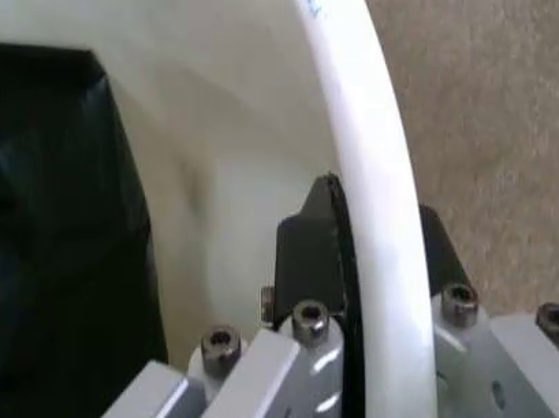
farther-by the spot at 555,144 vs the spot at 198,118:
0.14 m
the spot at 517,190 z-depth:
0.35 m
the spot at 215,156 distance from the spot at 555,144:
0.28 m
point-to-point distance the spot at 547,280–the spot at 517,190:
0.06 m
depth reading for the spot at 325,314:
0.09 m
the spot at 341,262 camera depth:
0.10 m
